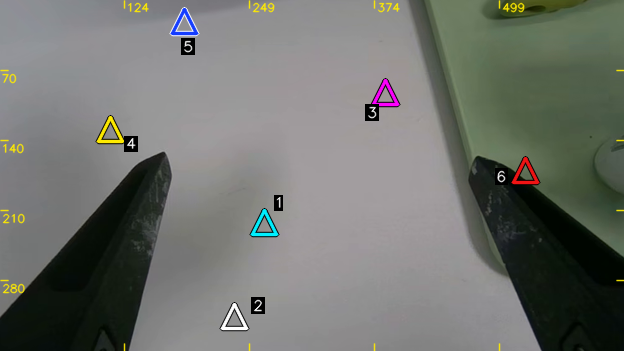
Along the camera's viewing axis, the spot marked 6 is 10.6 inches out.
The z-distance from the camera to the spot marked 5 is 11.0 inches.
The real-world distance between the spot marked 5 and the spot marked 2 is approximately 7.9 inches.
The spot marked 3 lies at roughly 10.9 inches from the camera.
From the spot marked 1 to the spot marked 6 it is 6.8 inches.
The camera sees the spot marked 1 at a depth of 10.0 inches.
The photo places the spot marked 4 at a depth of 10.2 inches.
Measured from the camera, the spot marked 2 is 9.5 inches away.
